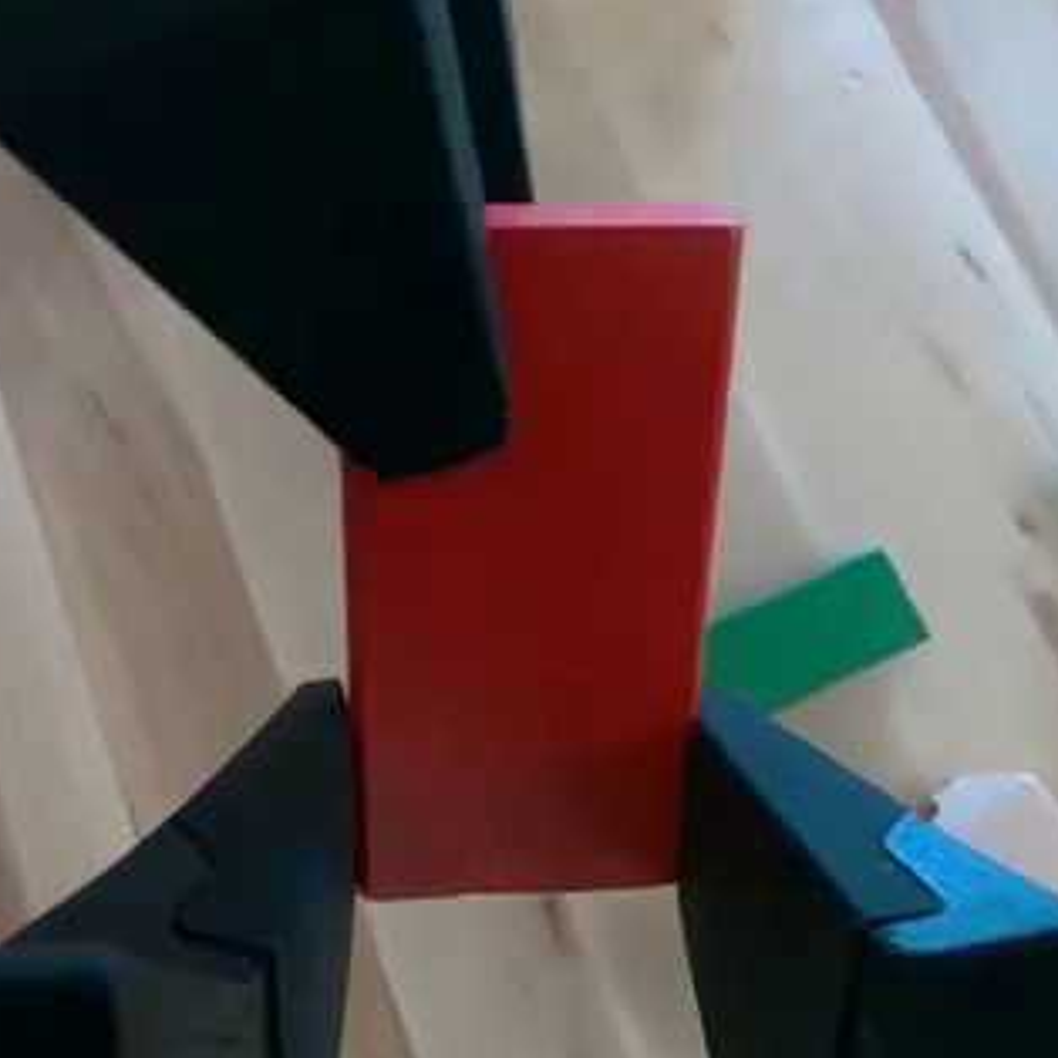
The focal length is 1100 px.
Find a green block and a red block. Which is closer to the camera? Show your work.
Green block: pixel (806, 638), depth ≈ 25.4 cm
Red block: pixel (530, 554), depth ≈ 8.3 cm
Depths: 8.3 < 25.4
Closer: red block
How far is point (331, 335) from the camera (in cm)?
7.4
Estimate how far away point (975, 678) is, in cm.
26.6
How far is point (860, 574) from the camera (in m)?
0.26
